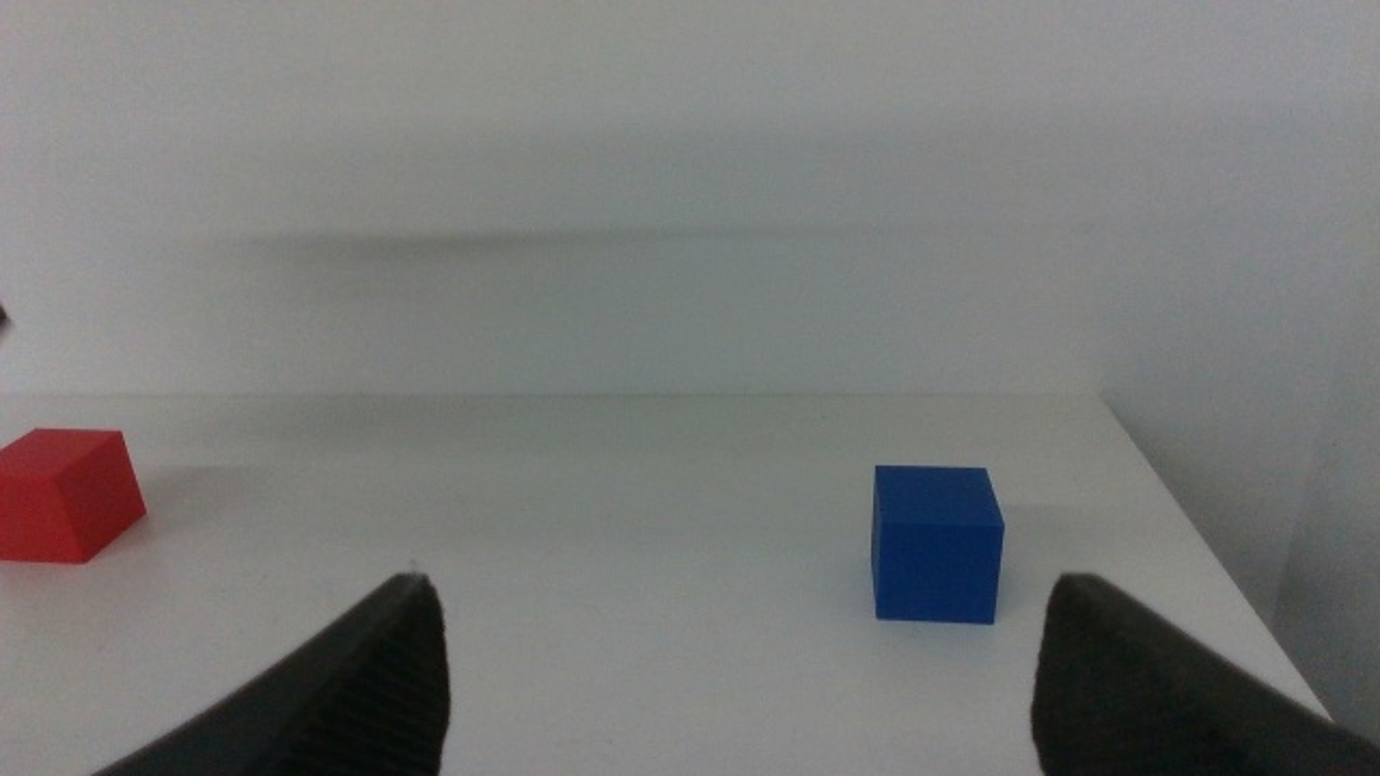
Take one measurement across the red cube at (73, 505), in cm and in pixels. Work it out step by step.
True size ≈ 7.0 cm
Opposite edges: (73, 430), (73, 561)
Size in pixels = 561 - 430 = 131 px
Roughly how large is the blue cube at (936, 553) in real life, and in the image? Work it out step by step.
True size ≈ 6.9 cm
Opposite edges: (934, 619), (940, 468)
Size in pixels = sqrt((940 - 934)^2 + (619 - 468)^2) = 151 px
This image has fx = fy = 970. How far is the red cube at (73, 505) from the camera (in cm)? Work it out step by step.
Distance = focal length * true size / size in pixels = 970 * 7.0 / 131 = 51.8 cm
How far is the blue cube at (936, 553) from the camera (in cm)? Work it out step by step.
Distance = focal length * true size / size in pixels = 970 * 6.9 / 151 = 44.3 cm
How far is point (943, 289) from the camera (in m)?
0.626
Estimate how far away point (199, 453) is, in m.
0.610
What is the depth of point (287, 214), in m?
0.641
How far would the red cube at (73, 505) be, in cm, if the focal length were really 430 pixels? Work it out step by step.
Distance = focal length * true size / size in pixels = 430 * 7.0 / 131 = 23.0 cm
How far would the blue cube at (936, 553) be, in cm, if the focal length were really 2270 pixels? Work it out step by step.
Distance = focal length * true size / size in pixels = 2270 * 6.9 / 151 = 103.7 cm
